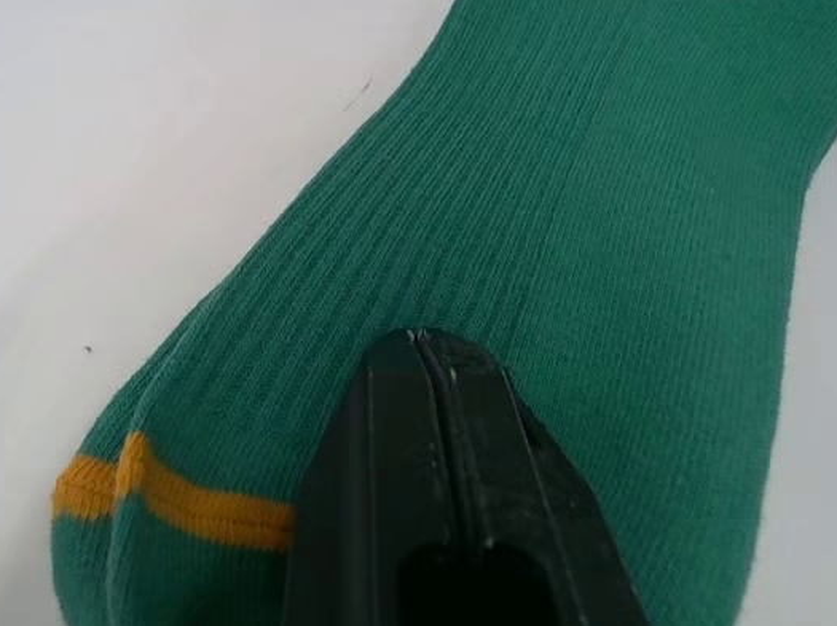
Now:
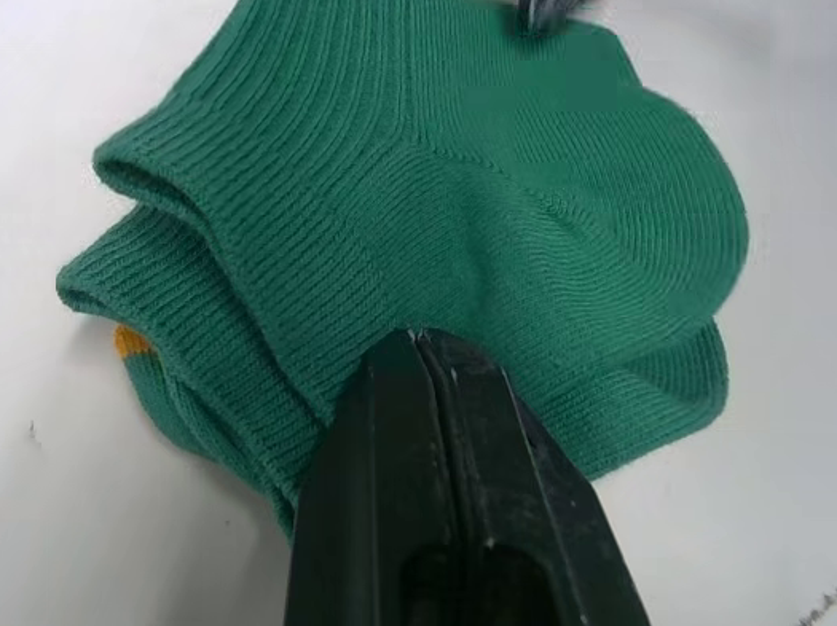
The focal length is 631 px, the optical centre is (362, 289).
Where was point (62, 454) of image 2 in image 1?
hidden
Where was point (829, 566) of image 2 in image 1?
out of view
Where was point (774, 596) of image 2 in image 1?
out of view
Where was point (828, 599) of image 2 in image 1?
out of view
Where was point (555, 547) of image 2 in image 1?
on the gripper
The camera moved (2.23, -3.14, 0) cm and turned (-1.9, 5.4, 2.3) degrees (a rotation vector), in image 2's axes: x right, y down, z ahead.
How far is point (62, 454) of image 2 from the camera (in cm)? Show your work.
Match in image 1: hidden, so can't triangulate
Estimated depth ~ 12.1 cm
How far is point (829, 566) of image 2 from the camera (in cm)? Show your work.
Match in image 1: out of view, so can't triangulate
Estimated depth ~ 11.8 cm
